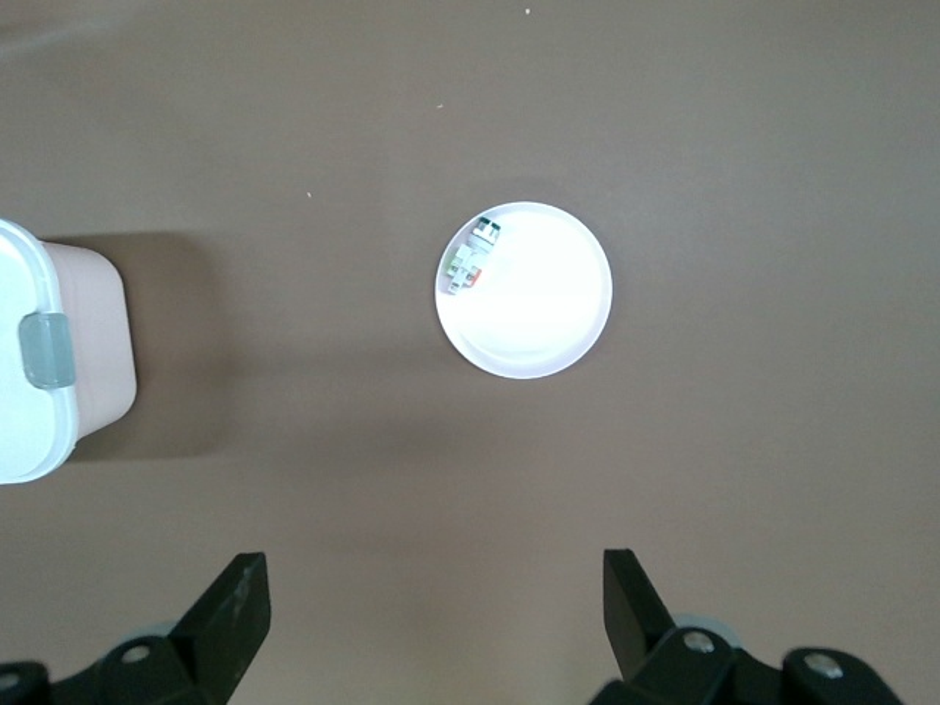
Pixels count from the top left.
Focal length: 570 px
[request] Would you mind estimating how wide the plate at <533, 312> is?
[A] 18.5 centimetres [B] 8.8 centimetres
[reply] [A]
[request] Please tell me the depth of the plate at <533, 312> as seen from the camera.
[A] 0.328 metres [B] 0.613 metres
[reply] [B]
